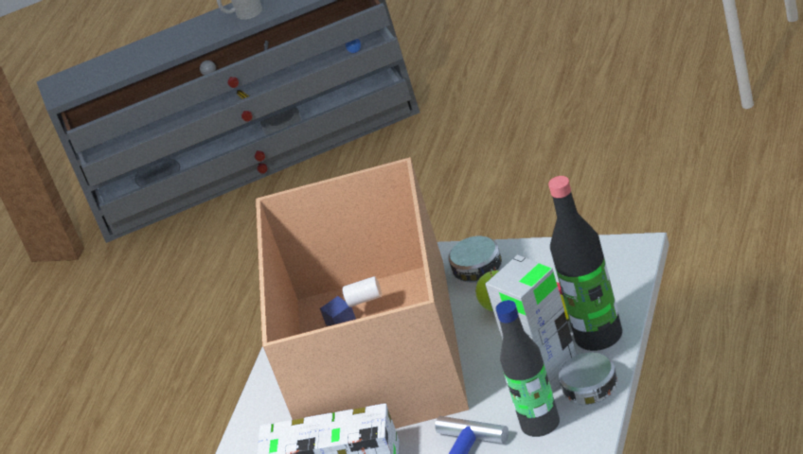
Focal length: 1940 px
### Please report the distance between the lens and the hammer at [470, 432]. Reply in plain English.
The camera's distance to the hammer at [470, 432] comes out to 2.87 m.

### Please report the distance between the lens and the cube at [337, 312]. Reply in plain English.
The camera's distance to the cube at [337, 312] comes out to 3.15 m.

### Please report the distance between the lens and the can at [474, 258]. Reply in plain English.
The camera's distance to the can at [474, 258] comes out to 3.18 m.

